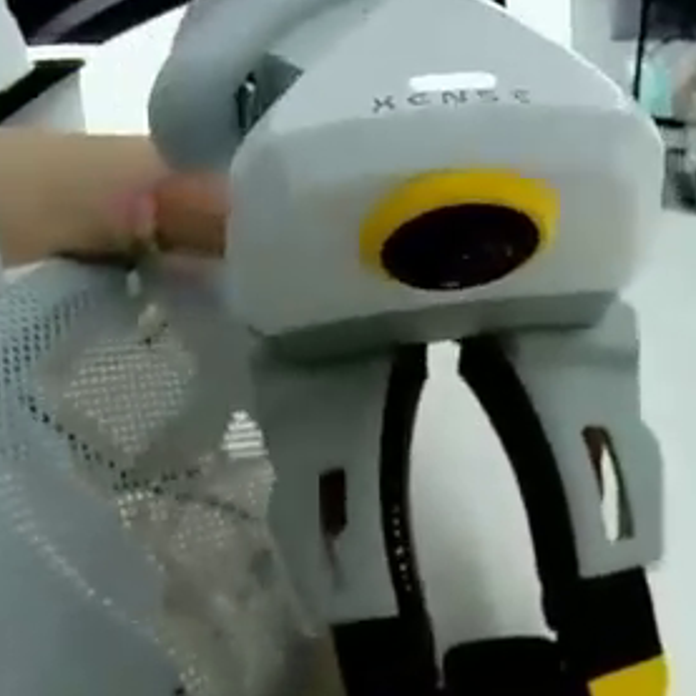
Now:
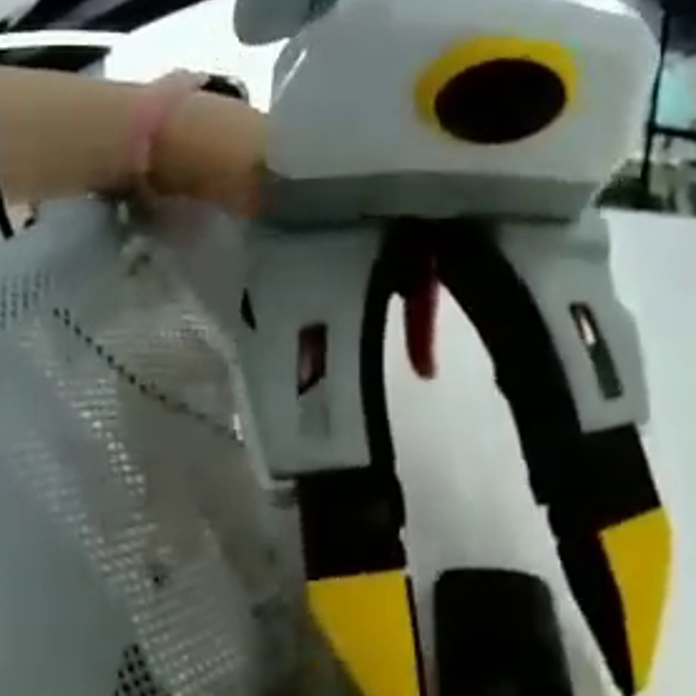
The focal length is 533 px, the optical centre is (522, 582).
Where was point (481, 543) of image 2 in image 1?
[498, 590]
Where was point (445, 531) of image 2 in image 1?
[464, 583]
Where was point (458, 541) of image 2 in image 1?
[477, 590]
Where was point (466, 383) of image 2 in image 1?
[465, 414]
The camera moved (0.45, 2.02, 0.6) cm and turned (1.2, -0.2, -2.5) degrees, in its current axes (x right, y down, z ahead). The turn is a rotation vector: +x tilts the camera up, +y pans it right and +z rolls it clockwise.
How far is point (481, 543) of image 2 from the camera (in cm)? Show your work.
Same point in image 1: (498, 590)
Lens distortion: small
Corrected for the turn = (498, 590) rotated by (-1.2, 0.2, 2.5) degrees = (499, 600)
Disparity in y = 600 − 543 = 57 px
Pixels from centre = 600 − 582 = 18 px
Depth = (focal length × move down − pixels from centre × move ahead) ÷ disparity = (533 × 2.02 − 18 × 0.6) ÷ 57 = (1076.66 − 10.8) ÷ 57 = 1065.86 ÷ 57 = 18.7 cm
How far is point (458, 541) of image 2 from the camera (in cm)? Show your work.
Same point in image 1: (477, 590)
Lens distortion: small
Corrected for the turn = (477, 590) rotated by (-1.2, 0.2, 2.5) degrees = (478, 599)
Disparity in y = 599 − 541 = 58 px
Pixels from centre = 599 − 582 = 17 px
Depth = (focal length × move down − pixels from centre × move ahead) ÷ disparity = (533 × 2.02 − 17 × 0.6) ÷ 58 = (1076.66 − 10.2) ÷ 58 = 1066.46 ÷ 58 = 18.4 cm
